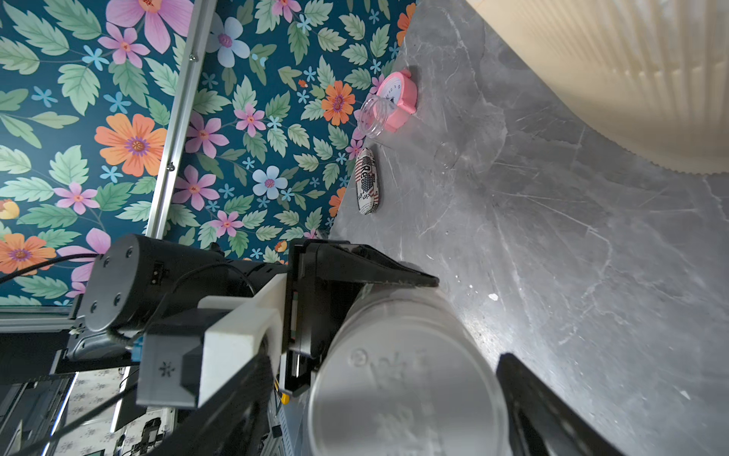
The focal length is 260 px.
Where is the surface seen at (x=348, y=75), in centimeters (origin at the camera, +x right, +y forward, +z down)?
(-7.2, 66.5, -35.8)

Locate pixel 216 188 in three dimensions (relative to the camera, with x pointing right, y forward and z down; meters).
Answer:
(-0.397, 0.633, -0.078)

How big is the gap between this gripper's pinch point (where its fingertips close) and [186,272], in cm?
17.1

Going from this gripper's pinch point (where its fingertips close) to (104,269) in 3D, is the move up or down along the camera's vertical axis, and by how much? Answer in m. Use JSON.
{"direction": "up", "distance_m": 0.020}

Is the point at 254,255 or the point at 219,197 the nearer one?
the point at 219,197

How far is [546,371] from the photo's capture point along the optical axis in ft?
0.97

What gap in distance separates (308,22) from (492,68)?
1.389ft

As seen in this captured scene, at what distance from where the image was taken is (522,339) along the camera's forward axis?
32.2 centimetres

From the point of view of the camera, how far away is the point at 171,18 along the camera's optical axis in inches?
18.59

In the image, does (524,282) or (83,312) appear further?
(524,282)

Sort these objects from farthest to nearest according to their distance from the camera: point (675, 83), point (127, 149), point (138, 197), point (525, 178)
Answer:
1. point (138, 197)
2. point (127, 149)
3. point (525, 178)
4. point (675, 83)

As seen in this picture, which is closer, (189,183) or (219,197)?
(189,183)

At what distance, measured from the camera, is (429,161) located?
49.1cm

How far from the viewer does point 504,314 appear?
34.3 centimetres

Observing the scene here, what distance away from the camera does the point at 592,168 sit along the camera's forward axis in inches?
11.69

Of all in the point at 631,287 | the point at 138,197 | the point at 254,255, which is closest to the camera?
the point at 631,287

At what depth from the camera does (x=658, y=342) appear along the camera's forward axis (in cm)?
23.6

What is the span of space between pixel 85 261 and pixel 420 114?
0.78 m

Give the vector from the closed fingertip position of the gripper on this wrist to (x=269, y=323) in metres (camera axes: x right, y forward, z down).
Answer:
(-0.053, 0.029, -0.004)

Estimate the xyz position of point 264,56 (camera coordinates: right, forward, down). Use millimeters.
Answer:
(-250, 568, -344)

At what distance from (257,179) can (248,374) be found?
0.67 m

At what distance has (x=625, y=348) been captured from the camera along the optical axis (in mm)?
252

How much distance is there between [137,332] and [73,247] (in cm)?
60.6

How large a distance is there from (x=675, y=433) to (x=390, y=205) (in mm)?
457

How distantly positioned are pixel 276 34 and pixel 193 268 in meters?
0.56

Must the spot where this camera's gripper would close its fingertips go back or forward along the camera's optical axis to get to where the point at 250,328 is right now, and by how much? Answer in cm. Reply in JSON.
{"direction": "forward", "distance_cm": 1.8}

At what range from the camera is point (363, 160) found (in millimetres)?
616
